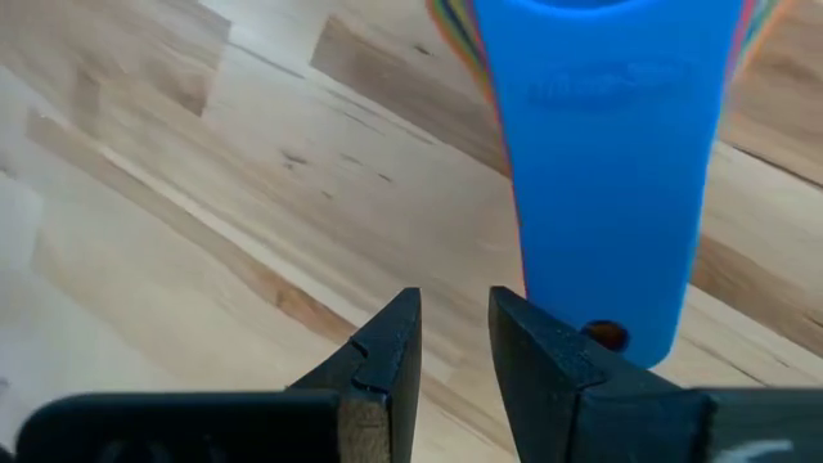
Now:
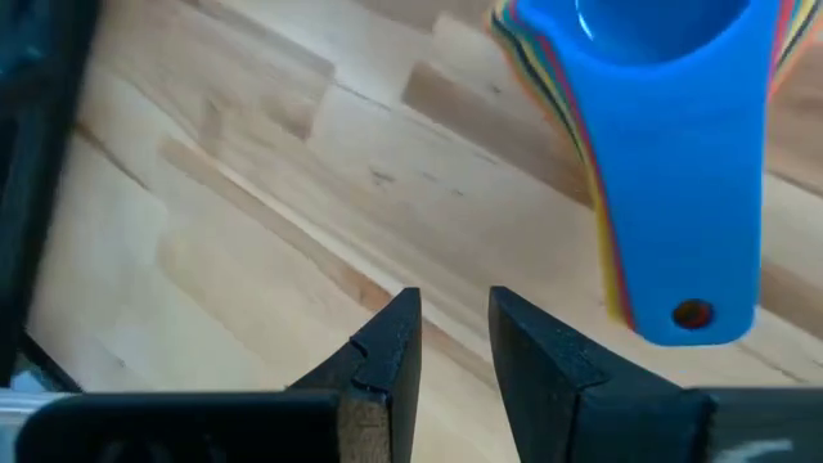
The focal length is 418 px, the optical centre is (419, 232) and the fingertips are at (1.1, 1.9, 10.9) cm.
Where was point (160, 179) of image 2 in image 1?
[28, 164]
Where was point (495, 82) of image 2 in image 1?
[421, 42]
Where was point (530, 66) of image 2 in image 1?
[451, 9]
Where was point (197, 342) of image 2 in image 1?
[92, 356]
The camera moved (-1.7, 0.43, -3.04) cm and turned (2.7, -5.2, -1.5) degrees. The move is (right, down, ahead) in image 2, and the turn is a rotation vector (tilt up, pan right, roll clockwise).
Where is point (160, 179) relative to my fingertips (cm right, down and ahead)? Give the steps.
Same point in image 1: (28, 164)
Lens distortion: small
With the camera's turn undone = (28, 164) rotated by (-2.7, 5.2, 1.5) degrees = (97, 179)
Disparity in x = 97 - 160 = -63 px
Pixels from centre = 97 - 419 = -322 px
Depth = (focal length * move right - pixels from centre * move ahead) / disparity = (418 * (-1.7) - (-322) * (-3.04)) / (-63) = (-710.6 - 978.88) / (-63) = -1689.48 / (-63) = 26.8 cm
Right of the camera ≈ -16.8 cm
Down from the camera ≈ -3.5 cm
Offset = (right, down, depth) - fingertips = (-16.8, -3.5, 26.8) - (1.1, 1.9, 10.9) = (-17.9, -5.4, 15.9) cm
Would closing now pinch that exact spot? no
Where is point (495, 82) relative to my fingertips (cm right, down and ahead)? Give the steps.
Same point in image 1: (421, 42)
Lens distortion: small
With the camera's turn undone = (421, 42) rotated by (-2.7, 5.2, 1.5) degrees = (463, 65)
Disparity in x = 463 - 495 = -32 px
Pixels from centre = 463 - 419 = 44 px
Depth = (focal length * move right - pixels from centre * move ahead) / disparity = (418 * (-1.7) - 44 * (-3.04)) / (-32) = (-710.6 - (-133.76)) / (-32) = -576.84 / (-32) = 18.0 cm
Right of the camera = (x - centre x) * depth / focal length = (495 - 419) * 18.0 / 418 = 3.3 cm
Down from the camera = (y - centre y) * depth / focal length = (82 - 232) * 18.0 / 418 = -6.5 cm
Offset = (right, down, depth) - fingertips = (3.3, -6.5, 18.0) - (1.1, 1.9, 10.9) = (2.2, -8.4, 7.1) cm
Would closing now pinch that exact spot? no
